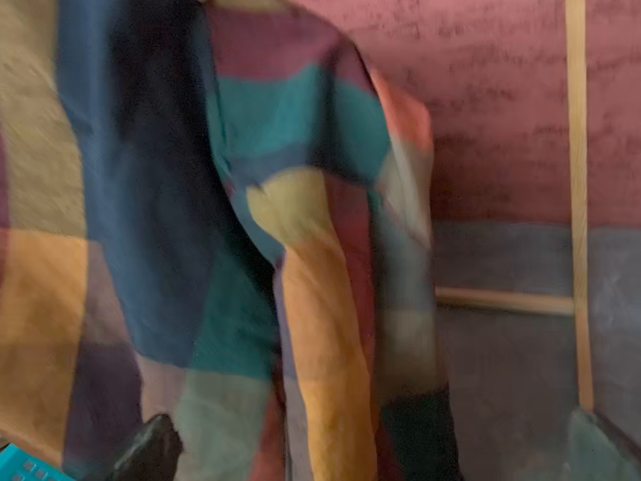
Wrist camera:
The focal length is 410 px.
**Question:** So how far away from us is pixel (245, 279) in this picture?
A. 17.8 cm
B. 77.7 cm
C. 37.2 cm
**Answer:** A. 17.8 cm

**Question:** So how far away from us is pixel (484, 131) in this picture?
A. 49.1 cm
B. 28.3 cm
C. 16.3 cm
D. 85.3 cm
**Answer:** A. 49.1 cm

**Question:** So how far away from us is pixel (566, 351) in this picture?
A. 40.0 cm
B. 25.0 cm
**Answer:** A. 40.0 cm

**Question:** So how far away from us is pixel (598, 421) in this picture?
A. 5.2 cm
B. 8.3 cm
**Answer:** B. 8.3 cm

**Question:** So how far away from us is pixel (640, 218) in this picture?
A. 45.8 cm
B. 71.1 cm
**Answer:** A. 45.8 cm

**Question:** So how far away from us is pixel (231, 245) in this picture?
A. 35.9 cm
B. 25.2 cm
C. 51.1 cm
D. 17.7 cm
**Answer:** D. 17.7 cm

